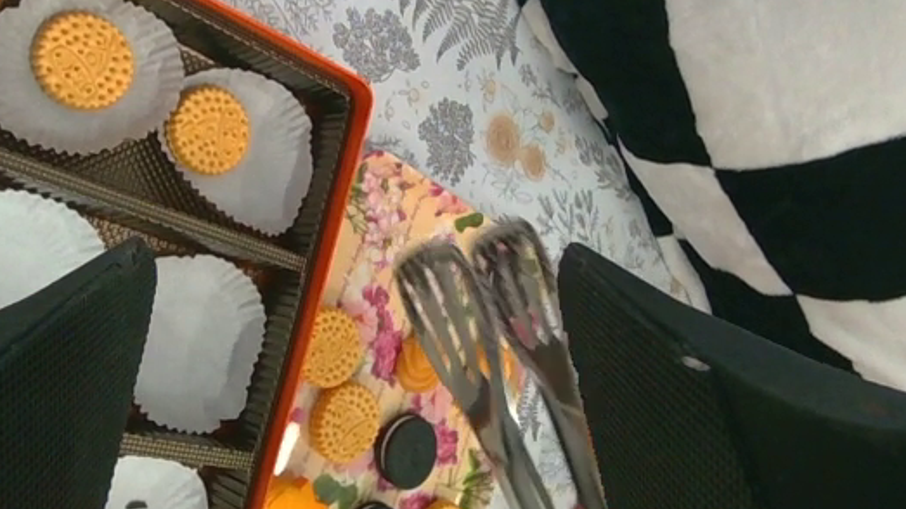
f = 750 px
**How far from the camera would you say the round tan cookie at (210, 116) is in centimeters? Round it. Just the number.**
40

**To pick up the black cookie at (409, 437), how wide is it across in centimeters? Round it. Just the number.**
5

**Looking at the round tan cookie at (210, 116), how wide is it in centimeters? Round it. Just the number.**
4

